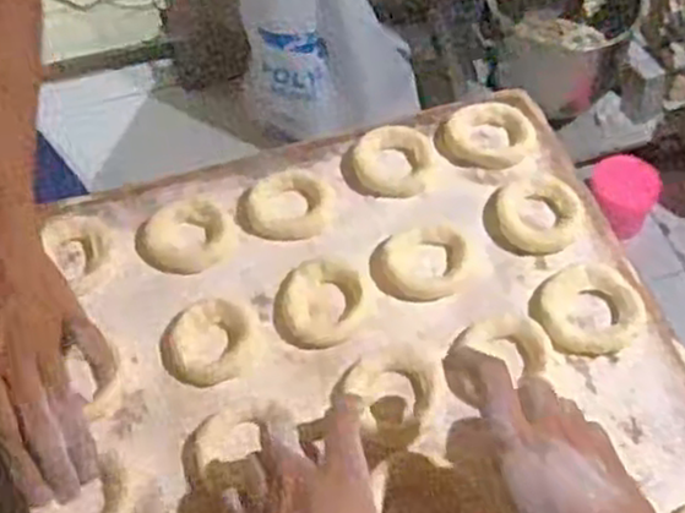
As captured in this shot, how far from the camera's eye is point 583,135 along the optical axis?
1.879m

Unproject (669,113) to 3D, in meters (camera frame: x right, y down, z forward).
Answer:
(0.648, -0.284, 1.768)

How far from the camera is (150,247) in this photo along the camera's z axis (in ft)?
2.070

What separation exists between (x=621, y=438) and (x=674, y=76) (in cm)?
140.7

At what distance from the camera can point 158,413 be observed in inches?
22.16

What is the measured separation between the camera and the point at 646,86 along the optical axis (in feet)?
5.787

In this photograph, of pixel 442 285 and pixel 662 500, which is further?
pixel 442 285

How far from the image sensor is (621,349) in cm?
57.0

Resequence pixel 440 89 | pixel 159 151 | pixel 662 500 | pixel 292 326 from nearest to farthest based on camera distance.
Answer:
pixel 662 500 < pixel 292 326 < pixel 440 89 < pixel 159 151

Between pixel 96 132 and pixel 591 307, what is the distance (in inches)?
67.34

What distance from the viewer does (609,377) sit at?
563 mm

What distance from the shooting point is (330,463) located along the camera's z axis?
0.473 m

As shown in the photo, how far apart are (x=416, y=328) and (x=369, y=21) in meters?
1.291

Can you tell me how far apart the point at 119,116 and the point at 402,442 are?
1.724 meters

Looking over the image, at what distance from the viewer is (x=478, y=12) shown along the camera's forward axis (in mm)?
1792

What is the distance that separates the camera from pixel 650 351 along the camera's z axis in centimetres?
57.0

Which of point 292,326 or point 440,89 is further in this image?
point 440,89

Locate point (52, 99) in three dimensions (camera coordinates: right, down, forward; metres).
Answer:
(-0.670, -0.362, 2.039)

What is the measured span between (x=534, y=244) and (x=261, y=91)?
1.217 meters

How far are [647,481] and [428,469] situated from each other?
0.126m

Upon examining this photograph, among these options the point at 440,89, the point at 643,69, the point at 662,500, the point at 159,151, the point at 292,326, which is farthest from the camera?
the point at 159,151

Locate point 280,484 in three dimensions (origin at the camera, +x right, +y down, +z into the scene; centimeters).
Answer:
(-3.3, 11.9, 47.2)

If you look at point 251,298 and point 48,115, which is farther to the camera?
point 48,115
